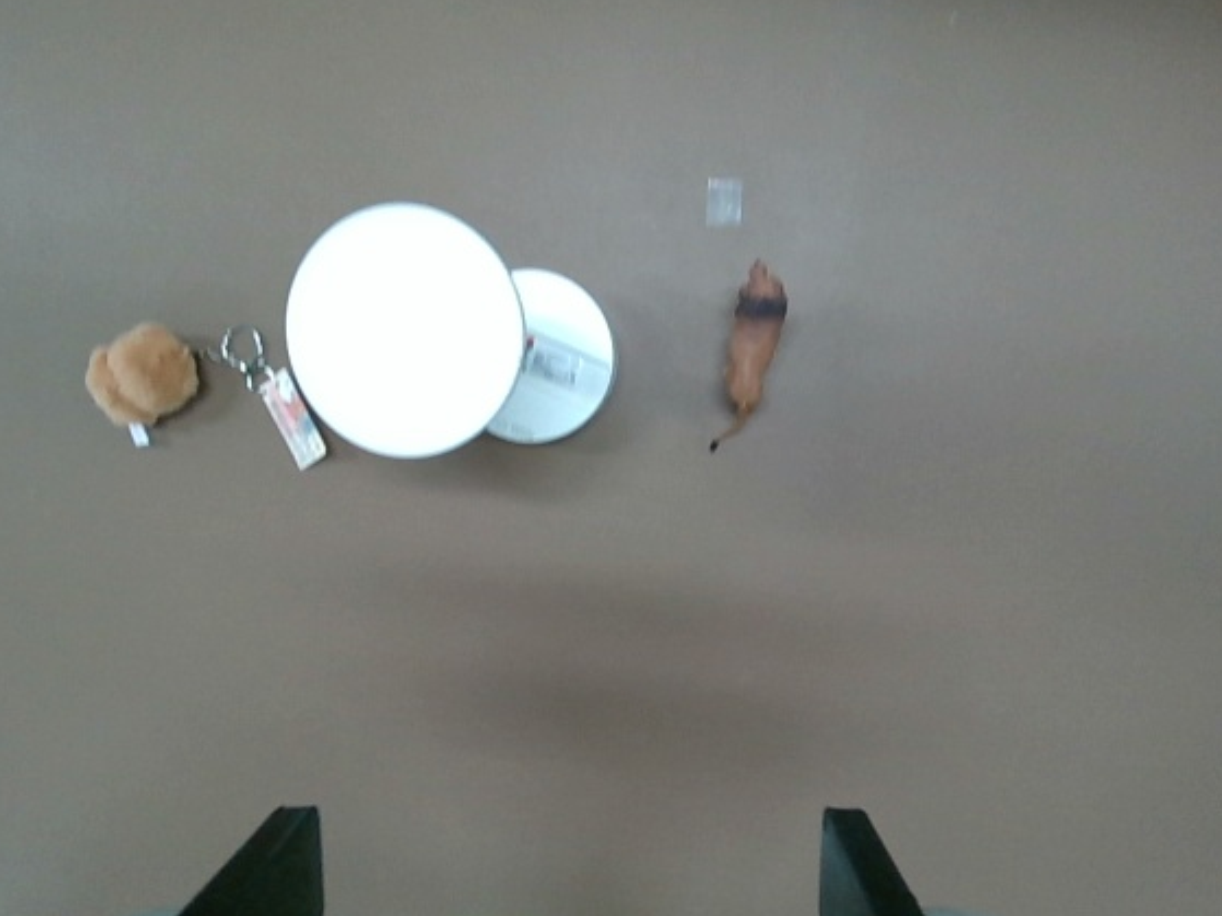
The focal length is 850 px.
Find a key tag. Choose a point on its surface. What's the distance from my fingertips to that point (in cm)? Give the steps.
Where the fingertips would meet: at (574, 828), depth ≈ 16.4 cm
Key tag: at (278, 390), depth ≈ 63.1 cm
Forward = object depth - fingertip depth = 63.1 - 16.4 = 46.7 cm
Right of the fingertips ≈ -25.0 cm
Down from the fingertips ≈ -15.0 cm
Straight-line distance = sqrt(forward^2 + right^2 + down^2) = sqrt(46.7^2 + (-25.0)^2 + (-15.0)^2) = 55.1 cm
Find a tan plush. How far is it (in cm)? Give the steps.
Pixel: (143, 377)
Edges: (97, 401), (188, 350)
Size in pixels = sqrt((188 - 97)^2 + (401 - 350)^2) = 104 px
Physical size ≈ 7.5 cm
Depth = focal length * physical size / size in pixels = 850 * 7.5 / 104 = 61.3 cm
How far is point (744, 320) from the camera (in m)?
0.552
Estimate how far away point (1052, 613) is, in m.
0.621
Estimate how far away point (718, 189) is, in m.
0.592
